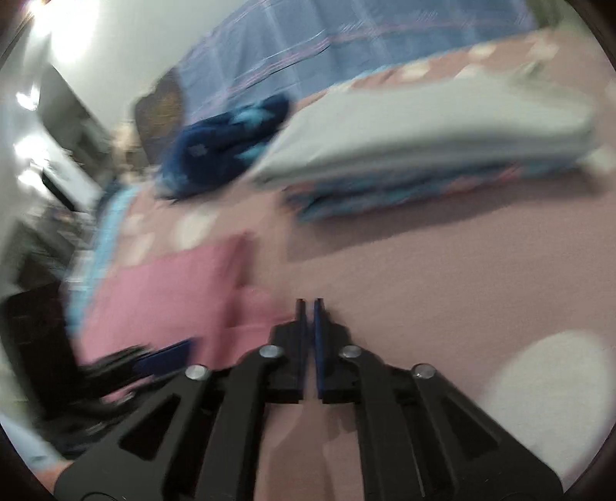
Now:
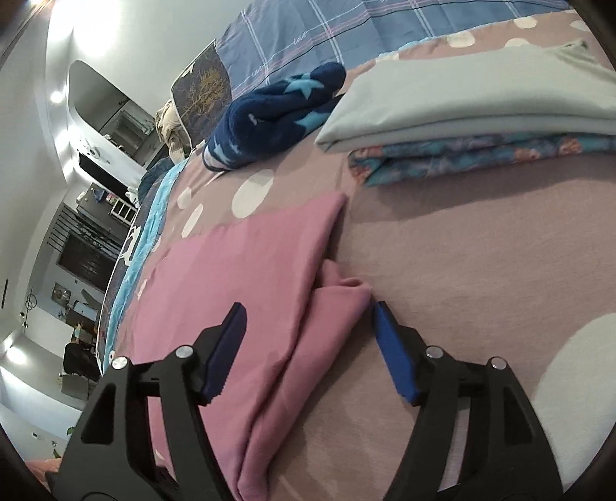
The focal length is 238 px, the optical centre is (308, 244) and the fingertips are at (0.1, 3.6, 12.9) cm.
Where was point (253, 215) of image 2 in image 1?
[193, 248]
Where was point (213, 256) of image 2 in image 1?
[158, 286]
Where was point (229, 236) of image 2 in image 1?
[174, 267]
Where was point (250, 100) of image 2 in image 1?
[199, 129]
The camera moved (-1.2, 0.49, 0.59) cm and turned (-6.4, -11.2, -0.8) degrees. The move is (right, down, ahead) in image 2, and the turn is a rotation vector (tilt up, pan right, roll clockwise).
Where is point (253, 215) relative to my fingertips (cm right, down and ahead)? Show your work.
Match in image 1: (193, 248)
Lens distortion: small
Without the rotation = (193, 248) rotated by (6.4, 11.2, 0.8) degrees = (246, 221)
Shift in x = 246 - 253 = -7 px, too small to triangulate
Depth ≈ 24.3 cm
Right of the camera ≈ -5.8 cm
Down from the camera ≈ -3.0 cm
From the fingertips = (right, down, depth) - fingertips = (-5.8, -3.0, 24.3) - (0.1, 3.6, 12.9) = (-5.9, -6.6, 11.4) cm
Between the fingers? no
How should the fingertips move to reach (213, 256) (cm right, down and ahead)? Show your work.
Match in image 1: (158, 286)
Lens distortion: too large to triangulate
Depth ≈ 25.6 cm
Right of the camera ≈ -10.8 cm
Down from the camera ≈ 1.3 cm
From the fingertips = (right, down, depth) - fingertips = (-10.8, 1.3, 25.6) - (0.1, 3.6, 12.9) = (-10.9, -2.3, 12.7) cm
Between the fingers? no
